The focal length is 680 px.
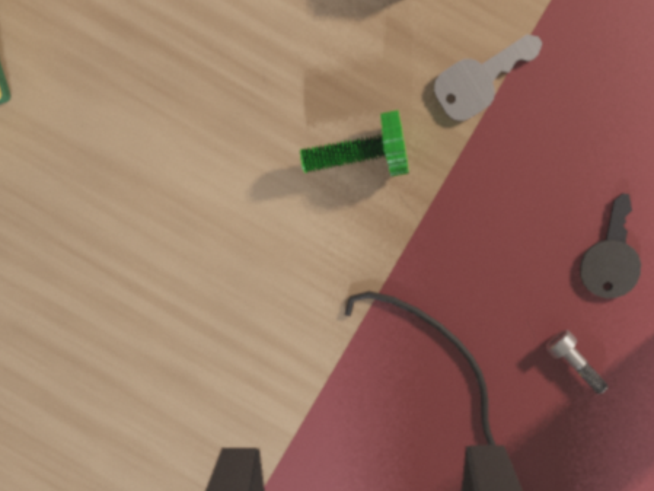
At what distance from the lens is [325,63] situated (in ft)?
0.886

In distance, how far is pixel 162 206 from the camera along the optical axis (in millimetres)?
286

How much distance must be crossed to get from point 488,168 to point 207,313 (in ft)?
0.425

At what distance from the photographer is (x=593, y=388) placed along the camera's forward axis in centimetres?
26.3

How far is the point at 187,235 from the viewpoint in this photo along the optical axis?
11.25 inches

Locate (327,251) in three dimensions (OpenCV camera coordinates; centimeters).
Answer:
(0.0, 0.2, 27.8)

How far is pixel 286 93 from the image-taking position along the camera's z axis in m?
0.274

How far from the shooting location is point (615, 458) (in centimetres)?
27.2

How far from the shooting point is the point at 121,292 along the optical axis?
292 millimetres

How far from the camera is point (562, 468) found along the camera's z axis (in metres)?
0.275

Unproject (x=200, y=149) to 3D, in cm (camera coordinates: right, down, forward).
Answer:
(-5.1, -3.8, 28.1)
